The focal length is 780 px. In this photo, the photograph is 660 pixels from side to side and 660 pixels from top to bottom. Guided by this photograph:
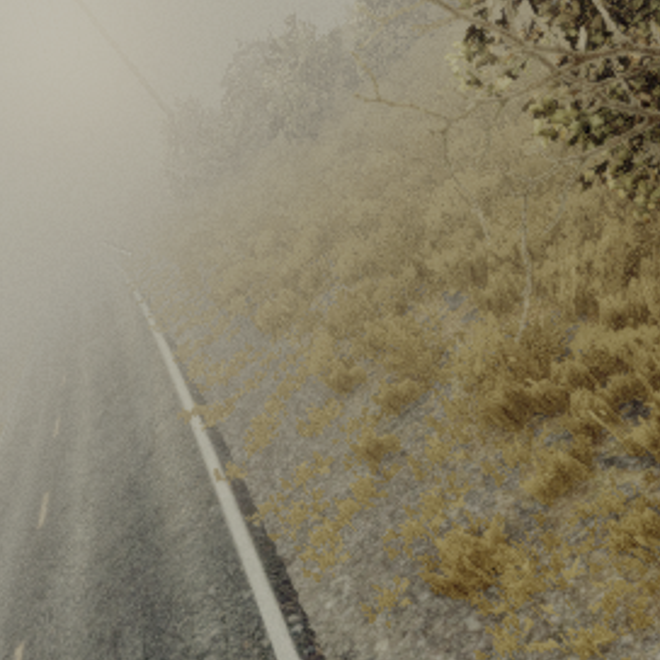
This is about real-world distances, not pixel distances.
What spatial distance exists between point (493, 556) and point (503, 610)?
422mm

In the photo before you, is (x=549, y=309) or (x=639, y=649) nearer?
(x=639, y=649)

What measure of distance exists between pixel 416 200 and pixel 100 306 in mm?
23553

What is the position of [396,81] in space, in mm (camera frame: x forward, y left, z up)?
(20190, -1321, 5448)

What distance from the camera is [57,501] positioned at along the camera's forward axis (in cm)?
1390

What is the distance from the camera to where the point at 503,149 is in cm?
1104

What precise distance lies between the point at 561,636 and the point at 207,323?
1367 cm

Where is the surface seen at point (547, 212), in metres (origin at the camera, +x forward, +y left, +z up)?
(8.61, -2.06, 1.04)

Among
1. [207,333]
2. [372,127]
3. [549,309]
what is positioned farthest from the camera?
[372,127]

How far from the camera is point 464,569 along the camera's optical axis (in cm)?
530

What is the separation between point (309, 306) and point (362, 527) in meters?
5.49

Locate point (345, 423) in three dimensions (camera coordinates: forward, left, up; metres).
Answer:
(8.75, -0.15, -1.07)

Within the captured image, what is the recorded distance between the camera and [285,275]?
14.4 meters

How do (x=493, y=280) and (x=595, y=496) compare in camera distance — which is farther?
(x=493, y=280)

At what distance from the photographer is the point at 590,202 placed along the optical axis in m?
8.25

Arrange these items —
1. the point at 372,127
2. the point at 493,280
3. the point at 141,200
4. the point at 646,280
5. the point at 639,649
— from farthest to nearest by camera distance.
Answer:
the point at 141,200 → the point at 372,127 → the point at 493,280 → the point at 646,280 → the point at 639,649

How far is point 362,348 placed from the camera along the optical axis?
384 inches

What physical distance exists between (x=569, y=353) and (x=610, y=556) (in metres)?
2.47

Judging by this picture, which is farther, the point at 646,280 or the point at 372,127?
the point at 372,127

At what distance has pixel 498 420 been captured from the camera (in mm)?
6404

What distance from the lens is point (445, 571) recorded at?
5.22m

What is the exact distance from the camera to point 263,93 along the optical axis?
24920mm
